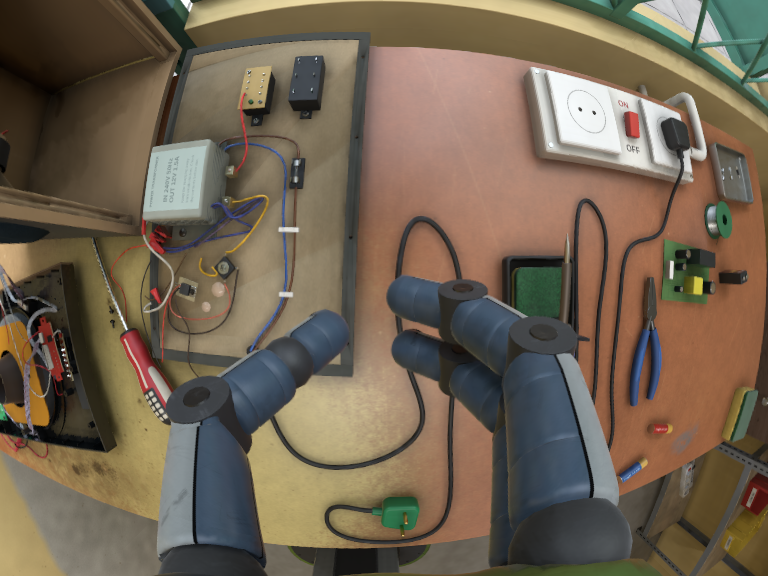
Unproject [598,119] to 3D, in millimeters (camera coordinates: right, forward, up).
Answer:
(222, 261, 174)

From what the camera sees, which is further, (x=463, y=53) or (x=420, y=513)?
(x=420, y=513)

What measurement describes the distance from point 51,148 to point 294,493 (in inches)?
20.90

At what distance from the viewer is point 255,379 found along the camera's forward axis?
0.283ft

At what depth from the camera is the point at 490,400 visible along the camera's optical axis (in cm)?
8.9

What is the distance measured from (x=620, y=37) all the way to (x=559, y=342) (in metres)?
0.547

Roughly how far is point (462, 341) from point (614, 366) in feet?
1.061

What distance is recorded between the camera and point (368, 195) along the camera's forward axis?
28.8 centimetres

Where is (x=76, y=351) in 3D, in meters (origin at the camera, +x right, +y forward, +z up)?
(-0.340, 0.250, -0.070)

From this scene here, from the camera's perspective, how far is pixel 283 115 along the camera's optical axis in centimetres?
26.6

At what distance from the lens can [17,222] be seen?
126mm

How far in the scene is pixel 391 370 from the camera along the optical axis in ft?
0.975

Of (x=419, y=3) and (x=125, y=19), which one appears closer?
(x=125, y=19)

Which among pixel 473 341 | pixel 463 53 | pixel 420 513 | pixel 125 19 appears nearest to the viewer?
pixel 473 341

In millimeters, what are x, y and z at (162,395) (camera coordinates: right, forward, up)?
(-217, 262, -105)

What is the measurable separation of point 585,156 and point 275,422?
405mm

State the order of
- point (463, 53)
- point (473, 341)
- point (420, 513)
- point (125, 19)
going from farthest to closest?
point (420, 513) > point (463, 53) > point (125, 19) > point (473, 341)

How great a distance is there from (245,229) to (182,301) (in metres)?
0.093

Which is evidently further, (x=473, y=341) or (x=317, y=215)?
(x=317, y=215)

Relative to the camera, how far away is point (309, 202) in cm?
27.2

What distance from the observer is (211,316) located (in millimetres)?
273

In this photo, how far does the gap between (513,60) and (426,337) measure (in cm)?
34.1

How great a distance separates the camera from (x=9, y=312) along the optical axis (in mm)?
255
